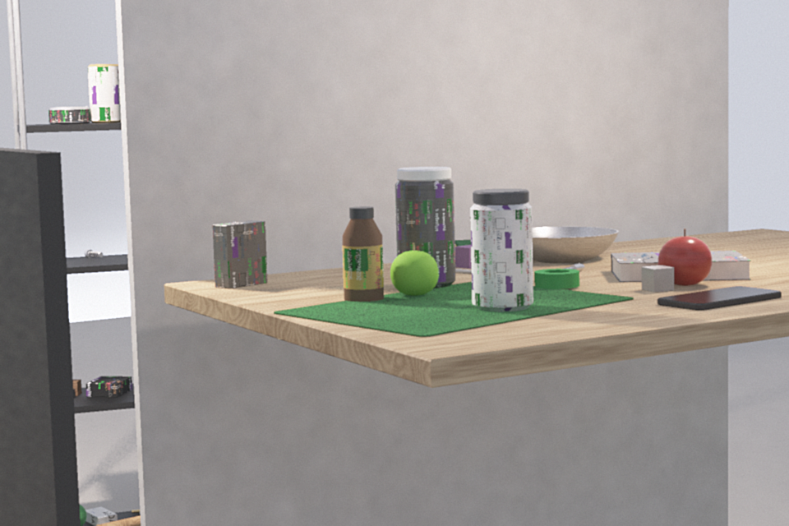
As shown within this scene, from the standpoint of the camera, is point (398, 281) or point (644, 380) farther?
point (644, 380)

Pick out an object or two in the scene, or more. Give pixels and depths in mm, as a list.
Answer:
- box (240, 254): 1920 mm
- phone (719, 297): 1660 mm

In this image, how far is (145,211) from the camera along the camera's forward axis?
6.764ft

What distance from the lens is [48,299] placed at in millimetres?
1169

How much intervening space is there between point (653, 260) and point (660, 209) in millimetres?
664

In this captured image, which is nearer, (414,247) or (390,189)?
(414,247)

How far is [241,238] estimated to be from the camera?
1920 mm

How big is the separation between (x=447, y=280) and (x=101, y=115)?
1370mm

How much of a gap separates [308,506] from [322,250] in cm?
40.0

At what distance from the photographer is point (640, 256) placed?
1936mm

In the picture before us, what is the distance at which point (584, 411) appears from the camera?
2.49 metres

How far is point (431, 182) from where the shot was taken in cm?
183.1

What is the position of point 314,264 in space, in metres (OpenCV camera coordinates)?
(-0.123, 0.002, 2.203)

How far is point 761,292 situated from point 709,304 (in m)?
0.11

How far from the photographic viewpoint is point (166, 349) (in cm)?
209.6

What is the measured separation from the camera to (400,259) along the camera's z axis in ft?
5.80

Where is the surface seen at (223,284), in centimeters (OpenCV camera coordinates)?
(-22.8, 2.9, 191.6)

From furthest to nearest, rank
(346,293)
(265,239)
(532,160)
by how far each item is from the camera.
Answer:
(532,160) > (265,239) > (346,293)
